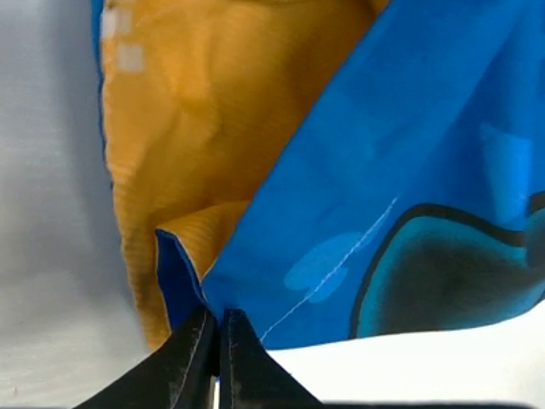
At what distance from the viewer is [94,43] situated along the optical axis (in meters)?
0.14

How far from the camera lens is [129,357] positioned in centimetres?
17.6

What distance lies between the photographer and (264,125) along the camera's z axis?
166mm

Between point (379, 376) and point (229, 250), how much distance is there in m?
0.15

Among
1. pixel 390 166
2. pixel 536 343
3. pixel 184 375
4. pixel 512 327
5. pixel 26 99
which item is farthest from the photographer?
pixel 536 343

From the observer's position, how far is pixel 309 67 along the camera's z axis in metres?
0.17

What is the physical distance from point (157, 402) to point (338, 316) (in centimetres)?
13.4

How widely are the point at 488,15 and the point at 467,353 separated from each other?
0.662ft

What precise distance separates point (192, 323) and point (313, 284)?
0.05 m

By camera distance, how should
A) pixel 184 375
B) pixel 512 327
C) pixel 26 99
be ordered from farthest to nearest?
pixel 512 327 → pixel 26 99 → pixel 184 375

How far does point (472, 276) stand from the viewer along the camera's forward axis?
0.22 meters

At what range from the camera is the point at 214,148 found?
16.1 centimetres

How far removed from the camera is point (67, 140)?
0.14 metres

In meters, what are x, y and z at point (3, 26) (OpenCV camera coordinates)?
(-0.063, -0.042, 0.126)

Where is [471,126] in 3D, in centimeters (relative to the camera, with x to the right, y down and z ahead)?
(6.4, -2.5, 18.0)

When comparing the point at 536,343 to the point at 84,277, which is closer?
the point at 84,277

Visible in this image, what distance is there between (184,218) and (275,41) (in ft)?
0.19

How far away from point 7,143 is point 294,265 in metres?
0.08

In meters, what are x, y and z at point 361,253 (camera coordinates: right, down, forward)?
(0.032, 0.018, 0.197)

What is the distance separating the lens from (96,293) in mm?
162

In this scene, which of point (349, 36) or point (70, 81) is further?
point (349, 36)

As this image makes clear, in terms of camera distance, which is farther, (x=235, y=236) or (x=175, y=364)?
(x=235, y=236)

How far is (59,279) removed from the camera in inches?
6.05
